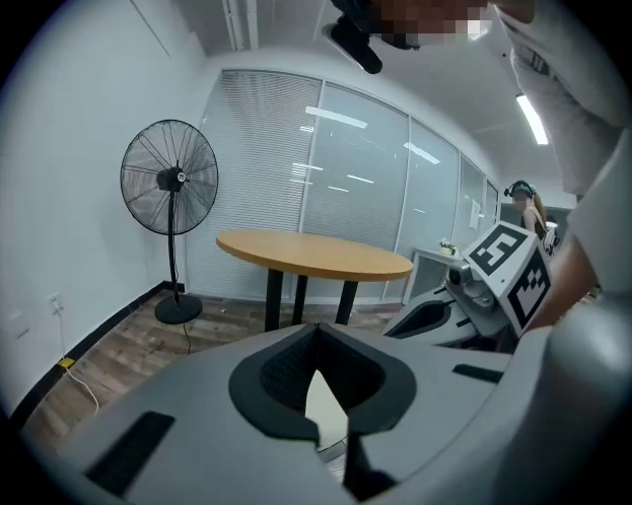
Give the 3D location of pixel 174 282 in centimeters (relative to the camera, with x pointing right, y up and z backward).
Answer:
(-119.7, -25.7, -102.3)

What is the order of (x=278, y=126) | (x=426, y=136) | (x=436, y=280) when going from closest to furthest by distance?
1. (x=278, y=126)
2. (x=426, y=136)
3. (x=436, y=280)

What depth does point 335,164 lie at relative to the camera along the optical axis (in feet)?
4.666

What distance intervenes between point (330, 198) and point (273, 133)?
2.834 feet

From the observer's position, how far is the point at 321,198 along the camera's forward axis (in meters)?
1.468

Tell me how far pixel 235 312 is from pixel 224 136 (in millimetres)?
1712

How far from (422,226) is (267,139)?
2119 mm

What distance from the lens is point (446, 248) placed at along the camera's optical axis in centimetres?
163.6

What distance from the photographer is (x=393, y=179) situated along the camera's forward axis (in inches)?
62.27

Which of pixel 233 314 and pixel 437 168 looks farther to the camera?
pixel 437 168

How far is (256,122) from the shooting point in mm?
1178

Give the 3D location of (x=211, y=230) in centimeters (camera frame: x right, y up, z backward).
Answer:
(-102.9, 21.4, -133.6)

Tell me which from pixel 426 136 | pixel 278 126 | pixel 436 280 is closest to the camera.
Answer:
pixel 278 126

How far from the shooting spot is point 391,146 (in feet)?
4.879

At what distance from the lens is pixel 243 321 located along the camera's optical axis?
120.4 centimetres

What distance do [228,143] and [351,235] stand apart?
1.567 m

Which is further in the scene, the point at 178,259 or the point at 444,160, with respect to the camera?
the point at 444,160

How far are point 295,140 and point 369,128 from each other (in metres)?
0.866

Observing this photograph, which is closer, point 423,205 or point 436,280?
point 423,205

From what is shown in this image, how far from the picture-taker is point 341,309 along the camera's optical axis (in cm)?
89.0

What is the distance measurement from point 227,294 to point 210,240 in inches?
23.37

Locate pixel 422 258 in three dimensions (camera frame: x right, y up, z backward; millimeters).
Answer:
(1456, -78, -1854)

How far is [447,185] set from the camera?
178.0 centimetres
